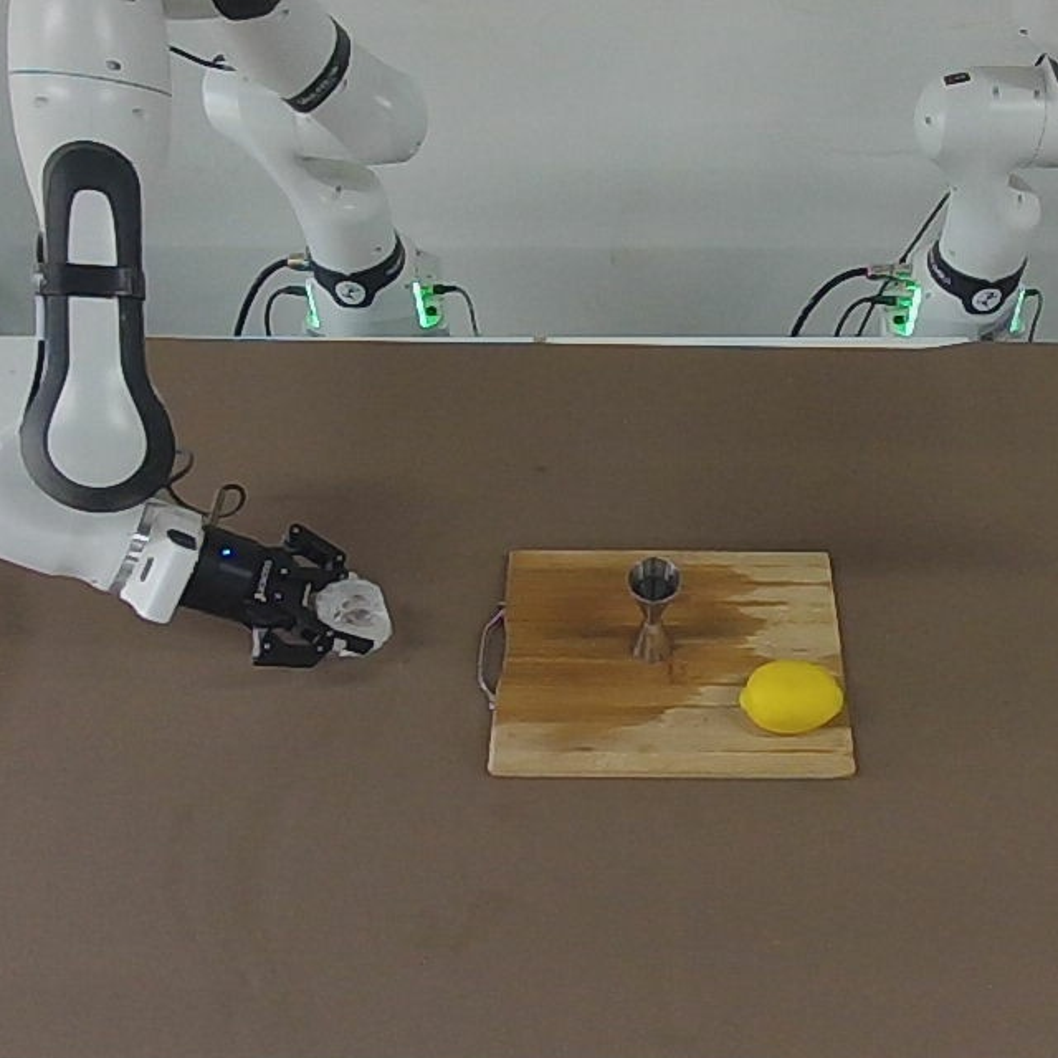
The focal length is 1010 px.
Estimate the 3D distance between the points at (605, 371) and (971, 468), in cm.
43.7
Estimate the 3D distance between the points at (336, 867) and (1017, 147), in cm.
102.1
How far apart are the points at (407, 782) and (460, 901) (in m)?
0.120
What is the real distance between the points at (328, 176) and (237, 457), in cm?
35.2
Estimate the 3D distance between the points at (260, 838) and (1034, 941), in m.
0.658
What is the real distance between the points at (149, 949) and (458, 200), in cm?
137.6
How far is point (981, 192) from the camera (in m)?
1.195
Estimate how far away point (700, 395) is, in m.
1.199
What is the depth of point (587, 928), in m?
0.837
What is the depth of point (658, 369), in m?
1.218
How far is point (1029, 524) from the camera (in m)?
1.081
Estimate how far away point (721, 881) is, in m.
0.861
